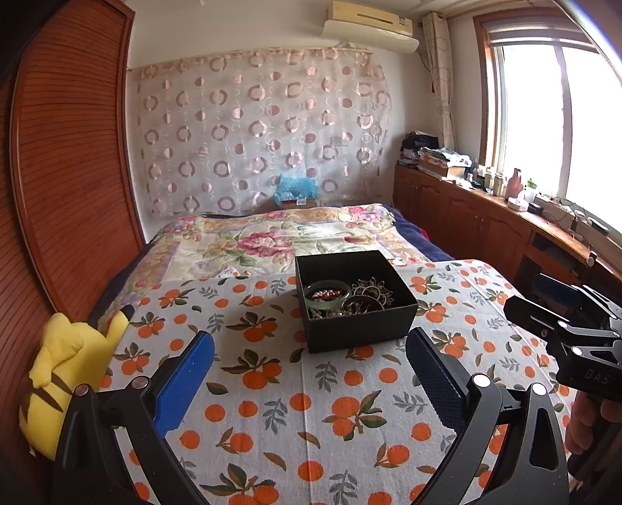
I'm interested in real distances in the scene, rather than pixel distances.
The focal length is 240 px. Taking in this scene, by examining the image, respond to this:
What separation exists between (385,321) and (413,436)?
0.130 metres

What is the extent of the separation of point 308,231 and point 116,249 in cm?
98.3

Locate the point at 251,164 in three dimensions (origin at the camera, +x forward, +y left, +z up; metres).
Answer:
(1.878, 0.508, 0.858)

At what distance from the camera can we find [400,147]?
6.637 feet

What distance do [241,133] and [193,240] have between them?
3.688ft

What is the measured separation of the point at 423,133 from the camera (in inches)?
71.47

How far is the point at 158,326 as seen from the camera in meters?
0.284

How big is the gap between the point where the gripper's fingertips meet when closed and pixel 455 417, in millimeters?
90

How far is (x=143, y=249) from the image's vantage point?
3.394 ft

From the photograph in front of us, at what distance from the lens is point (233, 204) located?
201.6 cm

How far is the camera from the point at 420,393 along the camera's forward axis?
0.680 ft

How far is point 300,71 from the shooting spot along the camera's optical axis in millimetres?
1525

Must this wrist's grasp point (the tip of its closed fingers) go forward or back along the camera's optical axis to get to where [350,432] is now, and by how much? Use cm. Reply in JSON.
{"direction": "forward", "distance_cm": 4.8}

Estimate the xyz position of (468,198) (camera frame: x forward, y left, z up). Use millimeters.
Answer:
(1304, -1056, 442)

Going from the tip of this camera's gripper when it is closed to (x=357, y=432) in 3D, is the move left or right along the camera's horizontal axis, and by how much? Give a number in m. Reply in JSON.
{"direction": "right", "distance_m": 0.044}

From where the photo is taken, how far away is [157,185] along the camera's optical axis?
1744 mm

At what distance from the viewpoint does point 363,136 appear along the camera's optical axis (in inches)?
74.56

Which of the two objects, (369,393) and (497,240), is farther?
(497,240)

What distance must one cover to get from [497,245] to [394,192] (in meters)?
1.293

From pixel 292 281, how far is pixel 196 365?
0.961 ft

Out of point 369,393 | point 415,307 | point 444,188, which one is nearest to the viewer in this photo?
point 369,393

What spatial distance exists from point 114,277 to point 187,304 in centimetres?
77.4

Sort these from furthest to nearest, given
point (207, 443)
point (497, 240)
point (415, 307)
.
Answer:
point (497, 240)
point (415, 307)
point (207, 443)

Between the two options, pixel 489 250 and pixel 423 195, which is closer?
pixel 489 250

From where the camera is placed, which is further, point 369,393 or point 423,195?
point 423,195

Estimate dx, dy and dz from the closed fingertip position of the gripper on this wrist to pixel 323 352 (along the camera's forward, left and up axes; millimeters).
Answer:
(132, -15, -67)

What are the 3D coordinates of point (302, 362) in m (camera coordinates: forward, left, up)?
(0.252, 0.009, -0.109)
